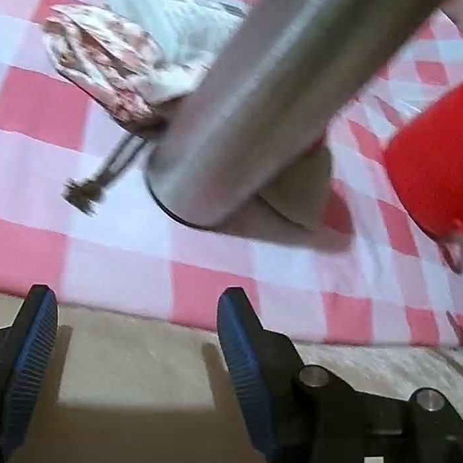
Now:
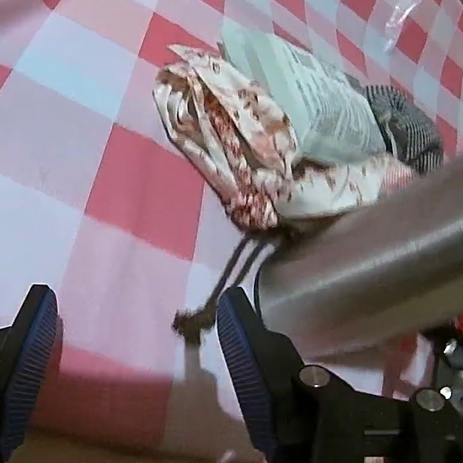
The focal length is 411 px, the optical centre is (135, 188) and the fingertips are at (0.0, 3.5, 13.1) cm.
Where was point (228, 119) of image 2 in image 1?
[98, 45]
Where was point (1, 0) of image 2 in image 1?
out of view
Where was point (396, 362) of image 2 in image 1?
[330, 244]
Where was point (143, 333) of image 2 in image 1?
[39, 203]
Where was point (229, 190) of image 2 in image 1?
[107, 96]
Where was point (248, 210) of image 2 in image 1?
[123, 107]
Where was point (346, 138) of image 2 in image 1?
[217, 47]
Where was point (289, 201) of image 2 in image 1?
[153, 89]
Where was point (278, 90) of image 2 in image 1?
[149, 21]
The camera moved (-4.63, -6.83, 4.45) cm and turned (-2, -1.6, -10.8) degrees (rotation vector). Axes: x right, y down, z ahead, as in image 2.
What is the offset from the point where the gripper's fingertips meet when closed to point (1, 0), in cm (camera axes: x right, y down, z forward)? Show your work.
In image 1: out of view, so can't triangulate
Estimated depth ≈ 19.1 cm
Right of the camera ≈ -7.0 cm
Down from the camera ≈ -9.9 cm
From the fingertips = (right, down, depth) - fingertips = (-7.0, -9.9, 19.1) - (0.0, 3.5, 13.1) = (-7.0, -13.4, 6.0) cm
Between the fingers? no
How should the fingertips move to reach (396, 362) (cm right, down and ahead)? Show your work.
In image 1: (330, 244)
Lens distortion: too large to triangulate
Estimated depth ≈ 23.4 cm
Right of the camera ≈ 19.0 cm
Down from the camera ≈ 12.6 cm
From the fingertips = (right, down, depth) - fingertips = (19.0, 12.6, 23.4) - (0.0, 3.5, 13.1) = (19.0, 9.1, 10.3) cm
Between the fingers? no
